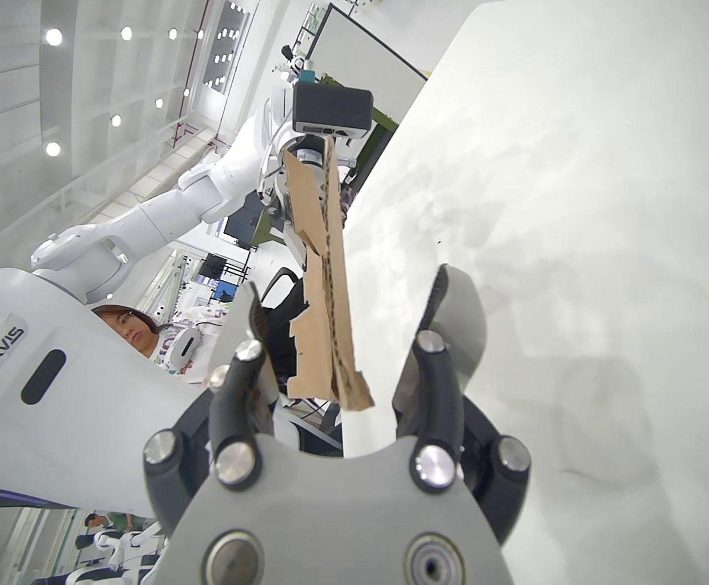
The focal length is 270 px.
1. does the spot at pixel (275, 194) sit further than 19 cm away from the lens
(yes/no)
yes
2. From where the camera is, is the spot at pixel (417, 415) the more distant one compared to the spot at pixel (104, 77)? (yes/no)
no
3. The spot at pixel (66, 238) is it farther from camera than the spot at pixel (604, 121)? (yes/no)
yes
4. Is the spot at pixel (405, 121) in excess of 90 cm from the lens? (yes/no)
no
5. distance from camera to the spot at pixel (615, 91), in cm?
20.0 cm
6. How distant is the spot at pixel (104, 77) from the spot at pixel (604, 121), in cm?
677.6 cm
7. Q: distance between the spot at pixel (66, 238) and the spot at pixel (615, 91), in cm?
76.0 cm
